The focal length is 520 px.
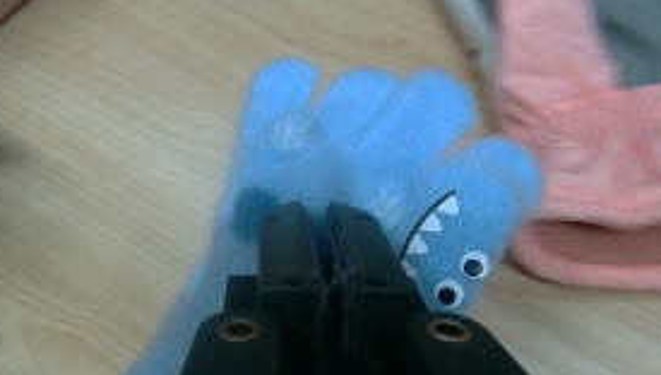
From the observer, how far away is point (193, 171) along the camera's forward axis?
238 millimetres

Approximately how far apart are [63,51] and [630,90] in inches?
10.68

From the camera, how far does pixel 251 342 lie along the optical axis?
6.7cm

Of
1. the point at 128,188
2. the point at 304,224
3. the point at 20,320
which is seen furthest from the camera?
the point at 128,188

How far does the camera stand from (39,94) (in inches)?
10.24

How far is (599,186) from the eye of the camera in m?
0.19

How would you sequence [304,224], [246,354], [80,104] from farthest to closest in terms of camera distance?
[80,104], [304,224], [246,354]

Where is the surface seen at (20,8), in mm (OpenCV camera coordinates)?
(-185, -108, 296)

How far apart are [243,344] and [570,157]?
0.535ft

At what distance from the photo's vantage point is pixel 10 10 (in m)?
0.29

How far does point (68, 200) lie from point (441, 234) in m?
0.19

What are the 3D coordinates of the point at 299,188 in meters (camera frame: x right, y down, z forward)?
(-0.007, 0.000, 0.107)

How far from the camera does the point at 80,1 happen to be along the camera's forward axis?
0.30 m

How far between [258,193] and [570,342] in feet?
0.49

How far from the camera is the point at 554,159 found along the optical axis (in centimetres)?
19.5

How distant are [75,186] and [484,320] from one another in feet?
0.61

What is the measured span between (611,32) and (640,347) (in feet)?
0.42

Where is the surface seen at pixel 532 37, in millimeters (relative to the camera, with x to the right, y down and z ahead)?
(80, -60, 228)

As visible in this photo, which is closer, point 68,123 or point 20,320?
point 20,320

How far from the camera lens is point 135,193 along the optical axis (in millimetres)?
230

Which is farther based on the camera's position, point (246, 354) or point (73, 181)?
point (73, 181)

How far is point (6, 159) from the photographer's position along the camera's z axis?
236 mm

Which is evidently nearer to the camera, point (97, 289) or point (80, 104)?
point (97, 289)
